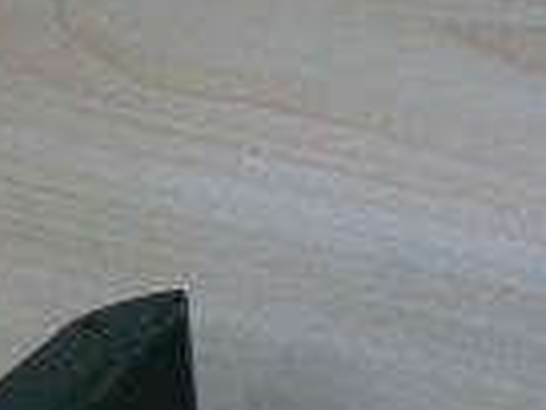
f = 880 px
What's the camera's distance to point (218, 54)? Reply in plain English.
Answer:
Point (218, 54) is at a depth of 146 mm.
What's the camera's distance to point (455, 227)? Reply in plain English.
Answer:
Point (455, 227) is at a depth of 119 mm.
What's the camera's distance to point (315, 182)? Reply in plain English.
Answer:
Point (315, 182) is at a depth of 128 mm.
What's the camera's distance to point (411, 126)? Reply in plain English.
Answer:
Point (411, 126) is at a depth of 130 mm.
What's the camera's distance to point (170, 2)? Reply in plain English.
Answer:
Point (170, 2) is at a depth of 154 mm.
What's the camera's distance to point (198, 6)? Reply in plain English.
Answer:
Point (198, 6) is at a depth of 152 mm.
